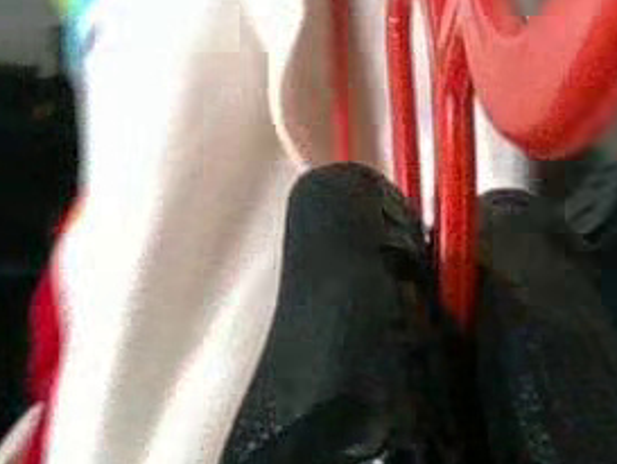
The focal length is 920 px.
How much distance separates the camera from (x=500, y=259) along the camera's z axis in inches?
3.03

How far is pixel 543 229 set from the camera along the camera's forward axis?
0.080m

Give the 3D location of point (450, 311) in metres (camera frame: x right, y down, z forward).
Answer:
(0.012, 0.006, 0.076)

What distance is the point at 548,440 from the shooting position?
0.063 m

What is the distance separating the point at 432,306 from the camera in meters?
0.074

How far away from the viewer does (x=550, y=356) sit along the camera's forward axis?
2.66 inches

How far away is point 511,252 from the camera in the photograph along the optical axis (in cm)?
7.7

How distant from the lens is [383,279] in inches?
2.93

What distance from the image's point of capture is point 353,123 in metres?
0.149

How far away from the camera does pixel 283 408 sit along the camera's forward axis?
6.6 centimetres
